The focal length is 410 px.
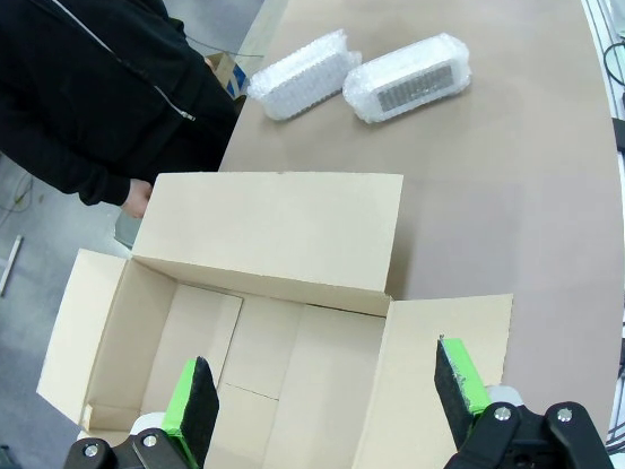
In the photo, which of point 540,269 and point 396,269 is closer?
point 540,269

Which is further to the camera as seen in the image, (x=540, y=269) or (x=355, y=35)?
(x=355, y=35)

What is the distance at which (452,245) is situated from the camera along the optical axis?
18.22 inches

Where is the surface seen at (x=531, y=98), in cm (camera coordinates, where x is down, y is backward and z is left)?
(-19.0, -49.2, -30.6)

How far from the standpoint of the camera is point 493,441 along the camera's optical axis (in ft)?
0.26

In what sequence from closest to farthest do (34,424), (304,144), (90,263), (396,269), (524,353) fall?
(524,353)
(396,269)
(90,263)
(304,144)
(34,424)

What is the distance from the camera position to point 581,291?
0.38m

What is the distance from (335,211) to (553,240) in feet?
0.84

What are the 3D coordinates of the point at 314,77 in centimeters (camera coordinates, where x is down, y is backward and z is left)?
(-23.6, -58.3, -0.4)

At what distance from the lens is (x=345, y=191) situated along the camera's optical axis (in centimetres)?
41.4

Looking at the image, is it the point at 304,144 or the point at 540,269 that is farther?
the point at 304,144

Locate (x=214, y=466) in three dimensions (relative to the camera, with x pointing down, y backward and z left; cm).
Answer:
(29.9, -45.8, 12.6)

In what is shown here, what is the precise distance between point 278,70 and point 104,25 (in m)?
0.35

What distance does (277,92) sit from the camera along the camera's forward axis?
1.910ft

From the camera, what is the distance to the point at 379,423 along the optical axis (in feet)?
1.05

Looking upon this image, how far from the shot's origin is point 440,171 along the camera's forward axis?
0.51 metres

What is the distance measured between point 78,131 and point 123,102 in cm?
10.4

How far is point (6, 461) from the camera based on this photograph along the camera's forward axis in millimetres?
1757

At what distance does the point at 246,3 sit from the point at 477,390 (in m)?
3.04

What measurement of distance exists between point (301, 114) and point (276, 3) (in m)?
2.26

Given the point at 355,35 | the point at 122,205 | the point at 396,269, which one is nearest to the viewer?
the point at 396,269

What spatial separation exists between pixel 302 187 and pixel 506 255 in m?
0.25

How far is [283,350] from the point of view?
0.49 m
